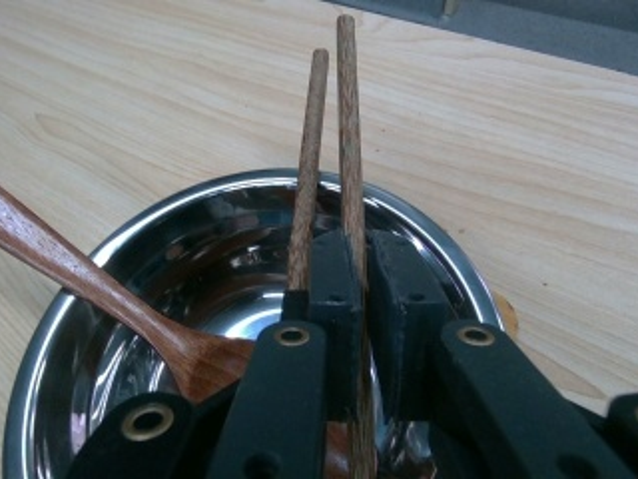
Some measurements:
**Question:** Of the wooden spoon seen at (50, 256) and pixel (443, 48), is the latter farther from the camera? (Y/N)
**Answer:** Y

